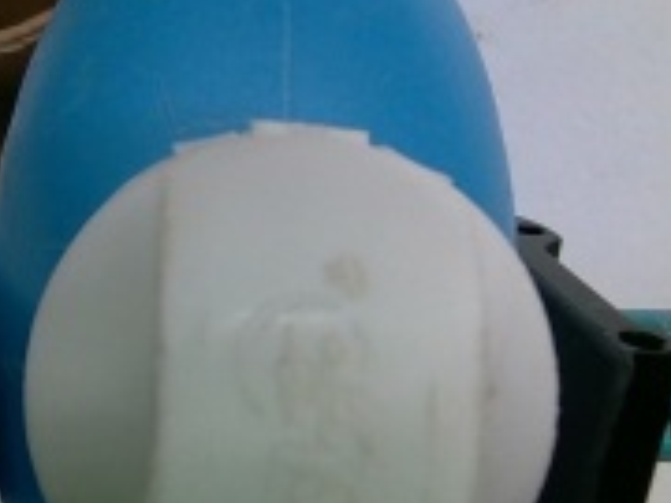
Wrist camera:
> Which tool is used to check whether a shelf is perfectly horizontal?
A spirit level
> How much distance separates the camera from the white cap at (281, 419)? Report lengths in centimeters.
5.2 centimeters
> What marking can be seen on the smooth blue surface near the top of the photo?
A thin, pale line runs straight down the blue surface.
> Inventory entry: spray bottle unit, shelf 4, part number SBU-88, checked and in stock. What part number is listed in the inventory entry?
The part number listed is SBU-88.
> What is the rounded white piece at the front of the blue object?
A plastic cap
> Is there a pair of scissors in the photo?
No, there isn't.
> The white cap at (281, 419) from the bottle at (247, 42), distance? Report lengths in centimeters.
4.2 centimeters
